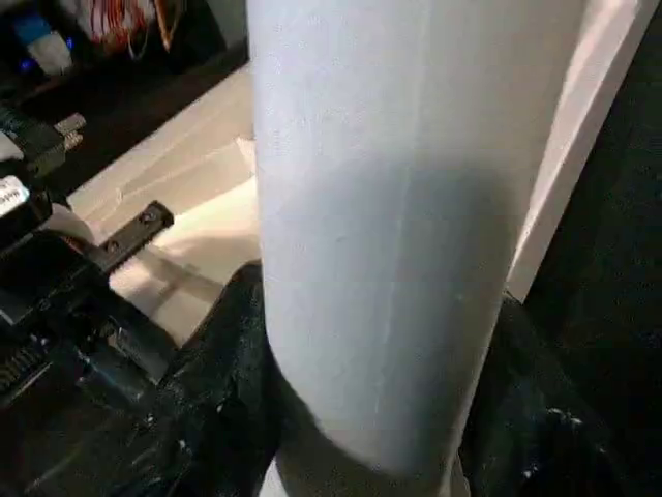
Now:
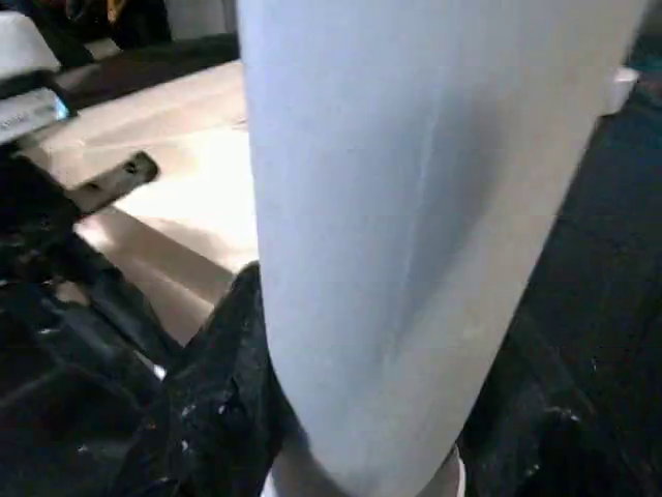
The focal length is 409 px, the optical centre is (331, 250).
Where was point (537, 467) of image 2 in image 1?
on the gripper
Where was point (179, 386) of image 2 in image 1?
on the gripper
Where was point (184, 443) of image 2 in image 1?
on the gripper
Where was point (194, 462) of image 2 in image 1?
on the gripper
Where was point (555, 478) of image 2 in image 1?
on the gripper
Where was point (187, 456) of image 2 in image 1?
on the gripper
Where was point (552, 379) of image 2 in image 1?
on the gripper
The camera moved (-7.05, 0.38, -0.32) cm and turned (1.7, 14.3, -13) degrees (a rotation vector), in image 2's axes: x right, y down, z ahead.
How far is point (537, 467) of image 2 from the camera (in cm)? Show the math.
Same point in image 1: it moves with the camera, so can't triangulate
Depth by eye ≈ 6.3 cm
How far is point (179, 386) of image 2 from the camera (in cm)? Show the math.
Same point in image 1: it moves with the camera, so can't triangulate
Depth by eye ≈ 6.4 cm
